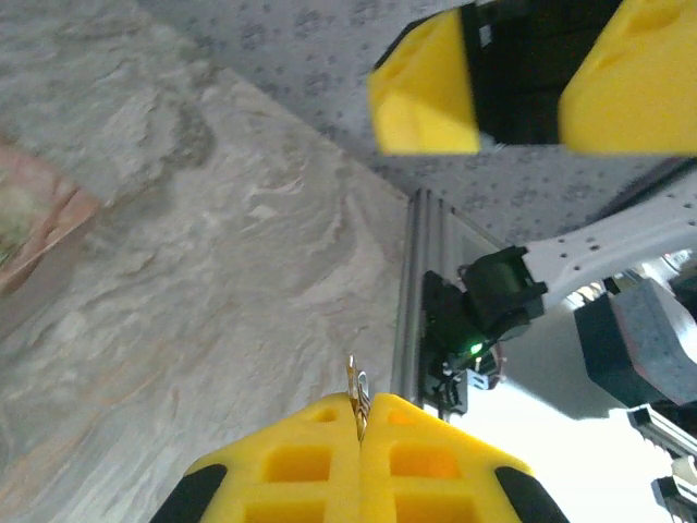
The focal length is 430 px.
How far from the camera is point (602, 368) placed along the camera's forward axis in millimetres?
716

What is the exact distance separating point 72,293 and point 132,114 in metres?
0.23

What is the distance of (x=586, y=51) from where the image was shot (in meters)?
0.16

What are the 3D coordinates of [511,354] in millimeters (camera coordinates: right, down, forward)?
(233, 137, 631)

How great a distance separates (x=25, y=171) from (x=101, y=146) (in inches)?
6.47

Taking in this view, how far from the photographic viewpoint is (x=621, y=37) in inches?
3.97

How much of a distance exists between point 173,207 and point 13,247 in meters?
0.19

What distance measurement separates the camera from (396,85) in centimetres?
15.1

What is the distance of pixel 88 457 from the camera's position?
0.27 m

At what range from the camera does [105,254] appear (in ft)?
1.15

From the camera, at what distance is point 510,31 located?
6.91 inches

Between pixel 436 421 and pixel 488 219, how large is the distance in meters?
0.77

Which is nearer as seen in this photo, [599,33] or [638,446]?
[599,33]

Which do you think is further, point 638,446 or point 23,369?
point 638,446

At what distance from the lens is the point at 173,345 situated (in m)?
0.34

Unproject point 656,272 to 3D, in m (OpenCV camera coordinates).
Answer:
(0.890, 0.032, 1.244)

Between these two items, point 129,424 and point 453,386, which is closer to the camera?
point 129,424
